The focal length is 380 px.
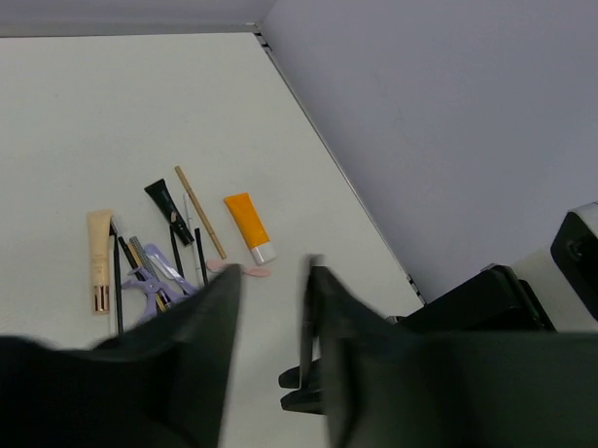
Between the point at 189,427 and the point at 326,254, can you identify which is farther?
the point at 326,254

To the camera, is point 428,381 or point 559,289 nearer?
point 428,381

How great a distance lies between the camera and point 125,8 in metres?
0.59

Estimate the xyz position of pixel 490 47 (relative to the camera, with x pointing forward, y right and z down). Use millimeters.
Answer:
(600, 301, -278)

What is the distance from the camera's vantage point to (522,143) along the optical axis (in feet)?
2.03

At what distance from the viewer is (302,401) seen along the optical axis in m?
0.18

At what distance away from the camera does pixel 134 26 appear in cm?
62.4

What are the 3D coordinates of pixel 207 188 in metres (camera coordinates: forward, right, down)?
(0.576, -0.139, -0.055)

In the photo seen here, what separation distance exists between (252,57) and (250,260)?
0.44 m

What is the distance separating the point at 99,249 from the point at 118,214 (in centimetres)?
6.1

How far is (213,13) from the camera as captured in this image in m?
0.73

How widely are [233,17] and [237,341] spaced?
639 mm

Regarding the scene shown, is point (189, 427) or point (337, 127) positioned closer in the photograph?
point (189, 427)

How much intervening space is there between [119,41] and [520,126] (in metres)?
0.65

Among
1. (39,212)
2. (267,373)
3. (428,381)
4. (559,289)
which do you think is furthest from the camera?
(267,373)

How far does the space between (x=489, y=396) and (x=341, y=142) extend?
0.82m

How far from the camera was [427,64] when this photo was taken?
0.67 metres

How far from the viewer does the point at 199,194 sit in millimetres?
563

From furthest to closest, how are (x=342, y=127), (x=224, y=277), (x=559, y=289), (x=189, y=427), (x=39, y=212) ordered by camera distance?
1. (x=342, y=127)
2. (x=39, y=212)
3. (x=559, y=289)
4. (x=224, y=277)
5. (x=189, y=427)

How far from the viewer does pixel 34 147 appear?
0.45 m

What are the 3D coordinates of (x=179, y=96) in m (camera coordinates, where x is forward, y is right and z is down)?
(0.613, -0.194, -0.207)

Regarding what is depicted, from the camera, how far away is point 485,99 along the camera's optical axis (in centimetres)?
62.9

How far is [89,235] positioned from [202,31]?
0.48 m
